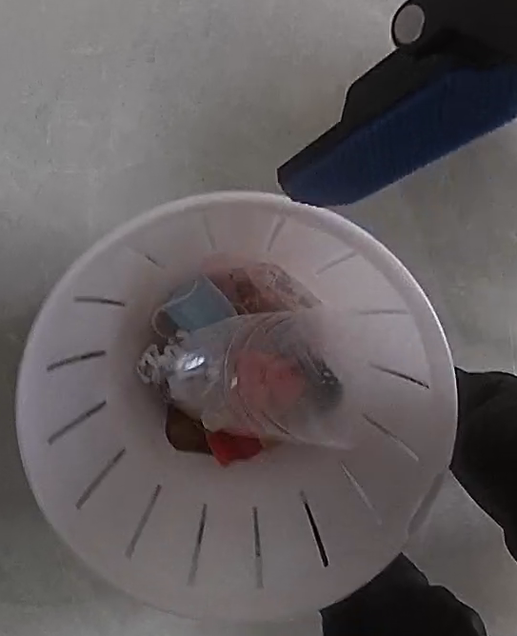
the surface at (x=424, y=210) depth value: 85.0 centimeters
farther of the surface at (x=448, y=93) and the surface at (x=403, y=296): the surface at (x=403, y=296)
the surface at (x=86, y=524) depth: 33.7 centimeters
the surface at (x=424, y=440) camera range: 34.8 centimeters
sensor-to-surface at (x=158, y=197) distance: 83.1 centimeters
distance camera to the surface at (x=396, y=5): 82.4 centimeters
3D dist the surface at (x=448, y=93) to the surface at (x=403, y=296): 25.4 centimeters
